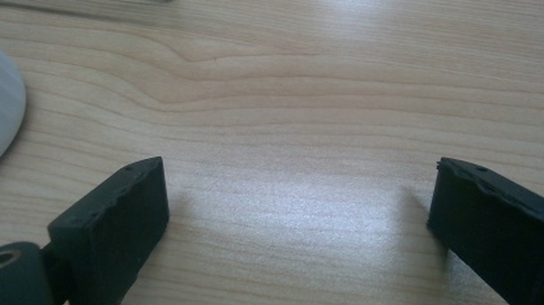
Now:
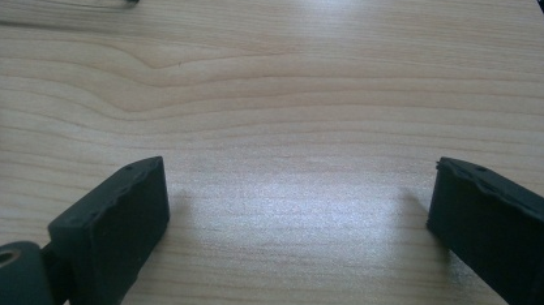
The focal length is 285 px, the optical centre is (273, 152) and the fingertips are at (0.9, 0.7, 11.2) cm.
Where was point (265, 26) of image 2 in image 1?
[301, 26]
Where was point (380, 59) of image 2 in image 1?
[415, 65]
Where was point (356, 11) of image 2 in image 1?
[393, 15]
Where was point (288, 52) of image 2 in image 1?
[324, 53]
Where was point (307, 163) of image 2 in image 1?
[339, 165]
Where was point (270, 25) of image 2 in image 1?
[306, 25]
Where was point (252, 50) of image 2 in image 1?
[287, 49]
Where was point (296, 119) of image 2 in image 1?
[329, 120]
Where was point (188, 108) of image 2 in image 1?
[222, 103]
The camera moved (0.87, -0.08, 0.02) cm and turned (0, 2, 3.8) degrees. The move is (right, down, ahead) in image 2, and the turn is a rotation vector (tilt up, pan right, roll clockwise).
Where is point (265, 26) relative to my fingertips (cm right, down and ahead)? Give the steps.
Same point in image 1: (301, 26)
Lens distortion: small
Without the rotation = (301, 26) rotated by (0, -2, -3.8) degrees = (283, 25)
Parallax in x = 283 − 265 = 18 px
Pixels from centre = 283 − 273 = 10 px
Depth = (focal length × move right − pixels from centre × move ahead) ÷ parallax = (285 × 0.87 − 10 × 0.02) ÷ 18 = (247.95 − 0.2) ÷ 18 = 247.75 ÷ 18 = 13.8 cm
Right of the camera = (x − centre x) × depth ÷ focal length = (265 − 273) × 13.8 ÷ 285 = -0.4 cm
Down from the camera = (y − centre y) × depth ÷ focal length = (26 − 152) × 13.8 ÷ 285 = -6.1 cm
Offset = (right, down, depth) − fingertips = (-0.4, -6.1, 13.8) − (0.9, 0.7, 11.2) = (-1.3, -6.8, 2.6) cm
Between the fingers? no
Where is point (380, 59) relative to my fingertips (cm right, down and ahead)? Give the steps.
Same point in image 1: (415, 65)
Lens distortion: small
Without the rotation = (415, 65) rotated by (0, -2, -3.8) degrees = (397, 58)
Parallax in x = 397 − 380 = 17 px
Pixels from centre = 397 − 273 = 124 px
Depth = (focal length × move right − pixels from centre × move ahead) ÷ parallax = (285 × 0.87 − 124 × 0.02) ÷ 17 = (247.95 − 2.48) ÷ 17 = 245.47 ÷ 17 = 14.4 cm
Right of the camera = (x − centre x) × depth ÷ focal length = (380 − 273) × 14.4 ÷ 285 = 5.4 cm
Down from the camera = (y − centre y) × depth ÷ focal length = (59 − 152) × 14.4 ÷ 285 = -4.7 cm
Offset = (right, down, depth) − fingertips = (5.4, -4.7, 14.4) − (0.9, 0.7, 11.2) = (4.5, -5.4, 3.2) cm
Between the fingers? no
